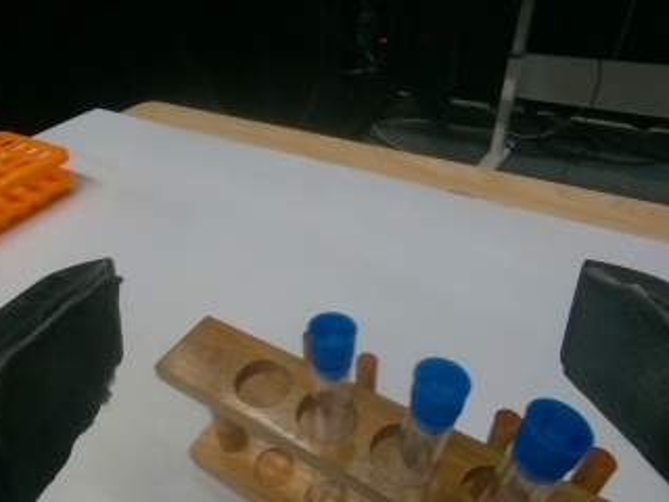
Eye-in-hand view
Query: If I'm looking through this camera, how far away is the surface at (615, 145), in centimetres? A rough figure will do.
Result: 186 cm
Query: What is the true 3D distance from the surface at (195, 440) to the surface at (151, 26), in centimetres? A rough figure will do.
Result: 164 cm
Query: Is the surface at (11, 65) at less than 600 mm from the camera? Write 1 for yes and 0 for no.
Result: 0
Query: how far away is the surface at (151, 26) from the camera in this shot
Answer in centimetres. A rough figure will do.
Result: 151 cm
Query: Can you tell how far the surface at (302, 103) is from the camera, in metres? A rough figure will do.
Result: 1.65 m
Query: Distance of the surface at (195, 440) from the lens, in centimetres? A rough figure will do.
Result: 25 cm
